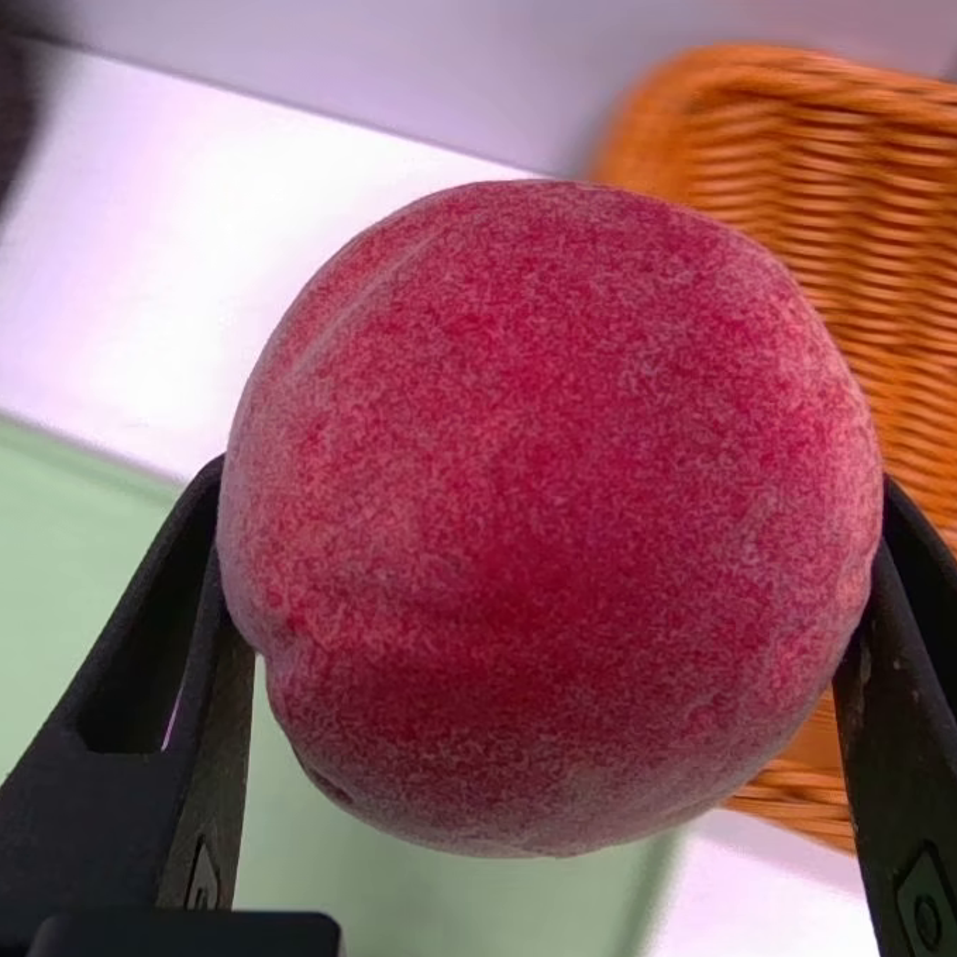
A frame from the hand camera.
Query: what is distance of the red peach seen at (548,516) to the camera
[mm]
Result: around 75 mm
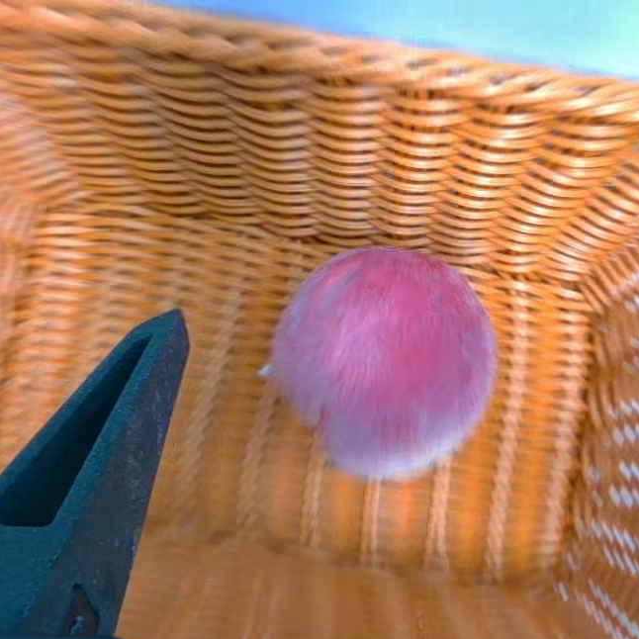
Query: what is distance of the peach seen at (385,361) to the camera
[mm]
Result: around 189 mm
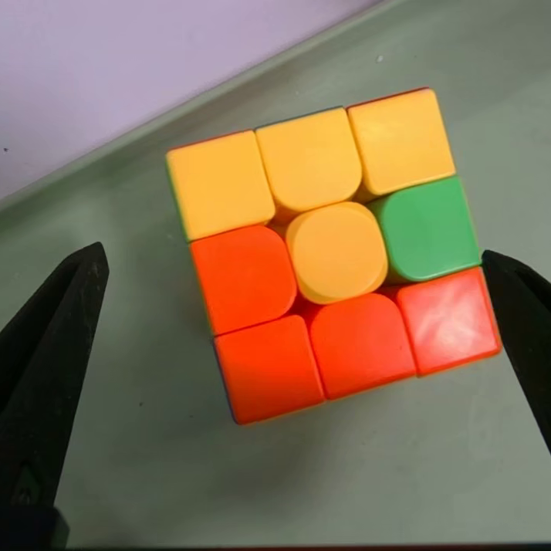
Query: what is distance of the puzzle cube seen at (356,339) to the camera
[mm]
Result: around 98 mm
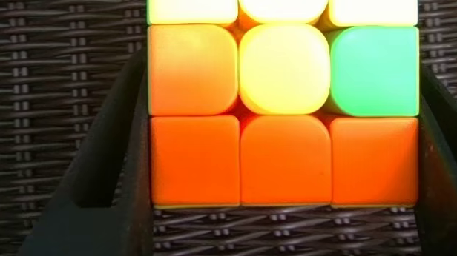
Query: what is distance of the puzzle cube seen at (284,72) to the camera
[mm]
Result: around 107 mm
